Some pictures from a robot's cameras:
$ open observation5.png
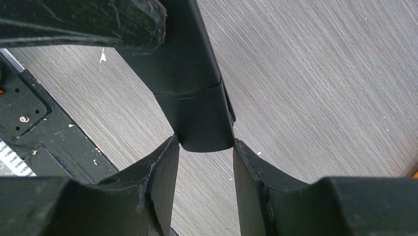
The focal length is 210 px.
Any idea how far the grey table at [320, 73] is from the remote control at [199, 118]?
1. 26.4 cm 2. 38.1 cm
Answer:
1. 26.4 cm
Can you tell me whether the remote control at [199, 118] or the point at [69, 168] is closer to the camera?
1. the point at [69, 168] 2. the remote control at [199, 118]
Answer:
2. the remote control at [199, 118]
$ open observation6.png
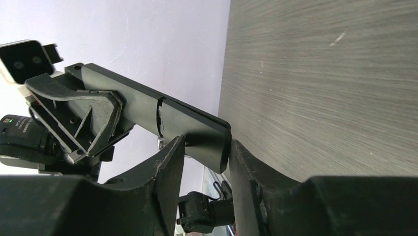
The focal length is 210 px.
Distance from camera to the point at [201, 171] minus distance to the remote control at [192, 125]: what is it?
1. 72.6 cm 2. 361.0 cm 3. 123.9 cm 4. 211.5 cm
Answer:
1. 72.6 cm
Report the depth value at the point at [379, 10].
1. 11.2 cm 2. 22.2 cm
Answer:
2. 22.2 cm
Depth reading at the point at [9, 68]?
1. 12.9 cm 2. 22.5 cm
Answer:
2. 22.5 cm
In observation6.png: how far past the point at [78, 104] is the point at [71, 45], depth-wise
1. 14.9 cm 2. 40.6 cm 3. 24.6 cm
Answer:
2. 40.6 cm
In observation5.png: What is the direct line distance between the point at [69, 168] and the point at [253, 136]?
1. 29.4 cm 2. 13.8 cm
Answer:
1. 29.4 cm
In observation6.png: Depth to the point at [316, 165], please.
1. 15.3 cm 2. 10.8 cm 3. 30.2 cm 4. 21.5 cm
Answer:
3. 30.2 cm
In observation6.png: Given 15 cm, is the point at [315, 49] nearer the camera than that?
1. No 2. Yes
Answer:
1. No
